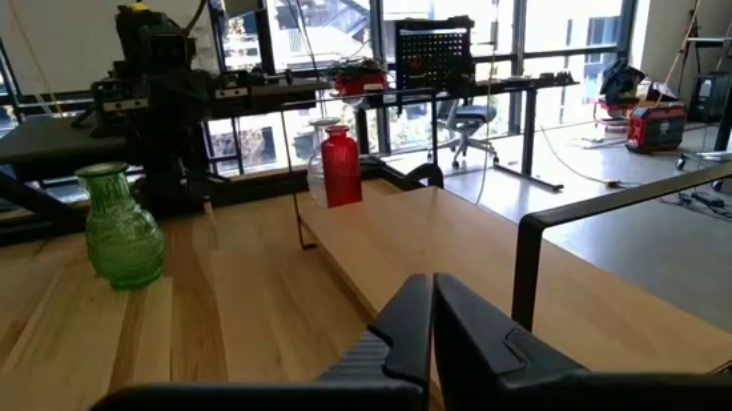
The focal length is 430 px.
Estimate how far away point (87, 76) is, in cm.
262.3
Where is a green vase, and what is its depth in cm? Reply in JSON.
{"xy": [123, 230], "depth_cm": 45.9}
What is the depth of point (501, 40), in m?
4.160
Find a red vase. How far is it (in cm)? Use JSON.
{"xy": [342, 174], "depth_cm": 60.9}
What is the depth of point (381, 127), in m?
3.662
